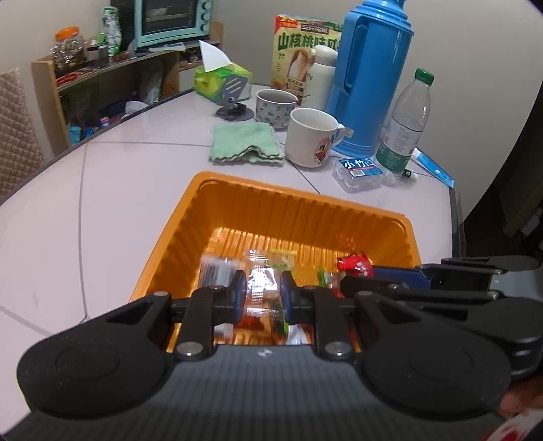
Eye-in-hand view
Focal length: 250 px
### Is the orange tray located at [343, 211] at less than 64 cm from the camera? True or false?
True.

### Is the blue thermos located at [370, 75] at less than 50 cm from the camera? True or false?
True.

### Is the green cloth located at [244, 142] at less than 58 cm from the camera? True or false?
True.

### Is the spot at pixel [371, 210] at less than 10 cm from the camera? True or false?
False.

